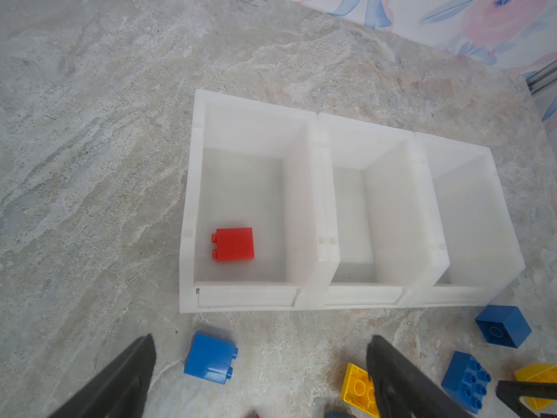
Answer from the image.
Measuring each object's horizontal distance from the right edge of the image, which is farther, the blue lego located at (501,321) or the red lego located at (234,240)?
The red lego

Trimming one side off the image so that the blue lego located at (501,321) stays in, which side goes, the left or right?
Left

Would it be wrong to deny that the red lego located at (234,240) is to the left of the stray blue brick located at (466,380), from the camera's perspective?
Yes

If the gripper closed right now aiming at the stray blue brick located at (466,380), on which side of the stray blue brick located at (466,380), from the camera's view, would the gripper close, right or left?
Left

